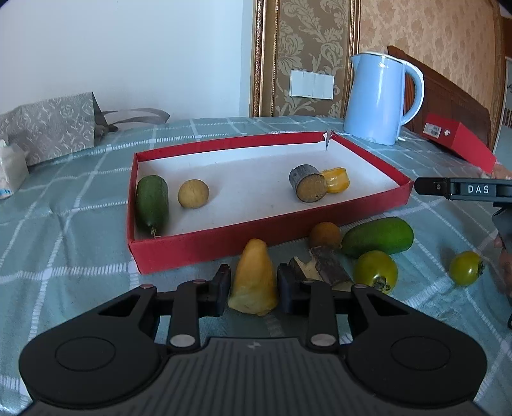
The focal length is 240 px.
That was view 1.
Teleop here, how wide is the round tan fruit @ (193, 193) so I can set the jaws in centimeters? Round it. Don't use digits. three centimetres
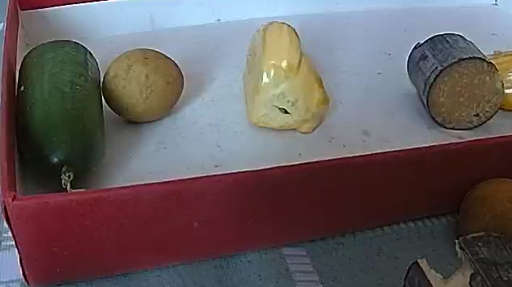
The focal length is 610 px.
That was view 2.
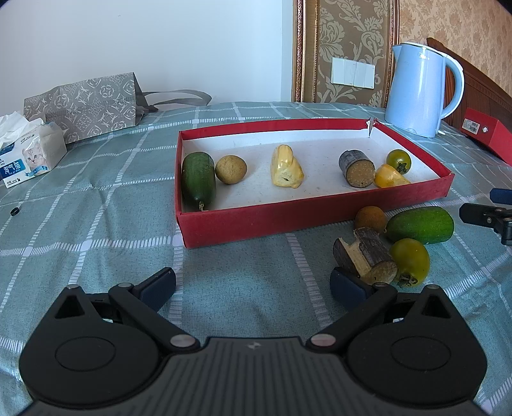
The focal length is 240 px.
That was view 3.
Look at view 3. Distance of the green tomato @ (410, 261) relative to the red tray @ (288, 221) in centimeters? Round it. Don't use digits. ten centimetres
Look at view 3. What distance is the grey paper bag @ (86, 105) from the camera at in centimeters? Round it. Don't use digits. thirty-seven centimetres
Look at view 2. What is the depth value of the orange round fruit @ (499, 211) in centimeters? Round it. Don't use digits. eighteen centimetres
